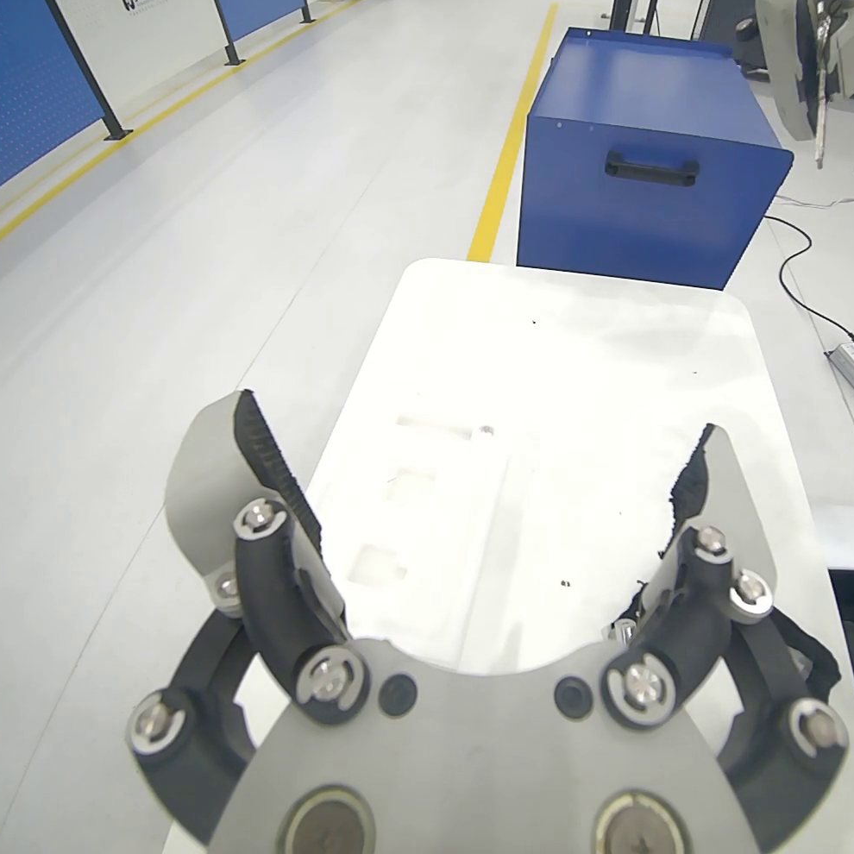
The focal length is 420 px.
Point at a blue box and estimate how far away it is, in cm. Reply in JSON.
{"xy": [656, 166], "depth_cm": 63.6}
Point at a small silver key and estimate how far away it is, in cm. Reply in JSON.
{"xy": [825, 17], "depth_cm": 14.8}
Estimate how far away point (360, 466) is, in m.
0.473
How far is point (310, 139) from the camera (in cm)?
240.0
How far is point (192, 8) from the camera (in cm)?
275.6
